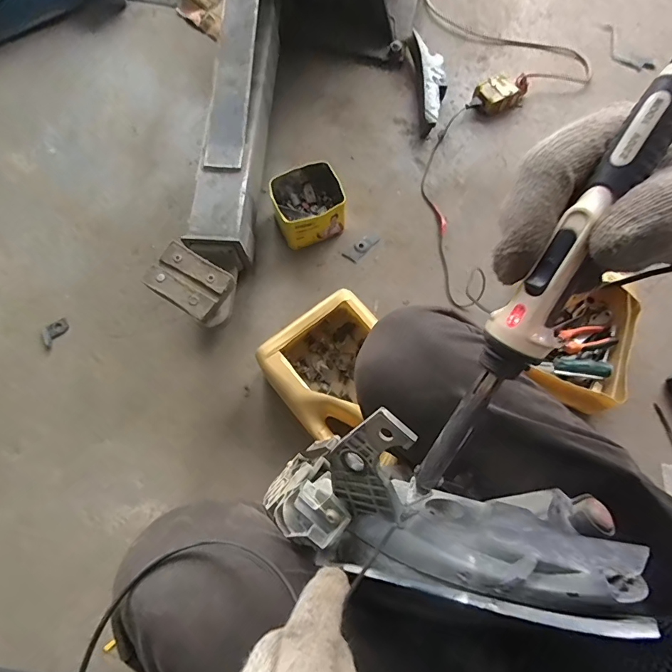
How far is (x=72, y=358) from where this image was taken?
30.52 inches

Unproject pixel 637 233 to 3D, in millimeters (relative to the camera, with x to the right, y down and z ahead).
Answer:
(111, -38, 154)

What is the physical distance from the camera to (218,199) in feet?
2.482

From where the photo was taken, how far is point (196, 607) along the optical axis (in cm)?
24.9

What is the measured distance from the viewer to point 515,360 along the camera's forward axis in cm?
19.0

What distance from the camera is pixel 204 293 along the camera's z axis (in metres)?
0.630

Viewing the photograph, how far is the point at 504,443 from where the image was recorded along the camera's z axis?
0.298 meters

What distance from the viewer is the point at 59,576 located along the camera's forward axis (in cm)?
65.1

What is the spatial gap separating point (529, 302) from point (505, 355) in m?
0.026

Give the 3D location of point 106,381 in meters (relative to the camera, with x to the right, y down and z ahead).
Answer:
(-0.418, 0.082, 0.759)

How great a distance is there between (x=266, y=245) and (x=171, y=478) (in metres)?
0.476

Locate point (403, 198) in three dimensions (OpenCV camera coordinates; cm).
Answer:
(14.7, -29.8, 90.1)

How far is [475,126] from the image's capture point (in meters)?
0.975

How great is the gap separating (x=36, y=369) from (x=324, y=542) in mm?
743

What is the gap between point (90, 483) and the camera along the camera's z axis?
699 mm

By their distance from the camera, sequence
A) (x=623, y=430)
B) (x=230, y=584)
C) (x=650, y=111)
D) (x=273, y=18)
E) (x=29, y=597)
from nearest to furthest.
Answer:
1. (x=650, y=111)
2. (x=230, y=584)
3. (x=29, y=597)
4. (x=623, y=430)
5. (x=273, y=18)

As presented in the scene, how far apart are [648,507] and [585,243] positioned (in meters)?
0.226

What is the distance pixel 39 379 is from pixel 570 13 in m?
1.517

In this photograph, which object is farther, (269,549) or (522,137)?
(522,137)

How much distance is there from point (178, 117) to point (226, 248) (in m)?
0.447

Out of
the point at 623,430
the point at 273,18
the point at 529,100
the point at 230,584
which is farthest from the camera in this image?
the point at 529,100

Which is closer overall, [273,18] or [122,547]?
[122,547]

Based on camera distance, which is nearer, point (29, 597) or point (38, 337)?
point (29, 597)
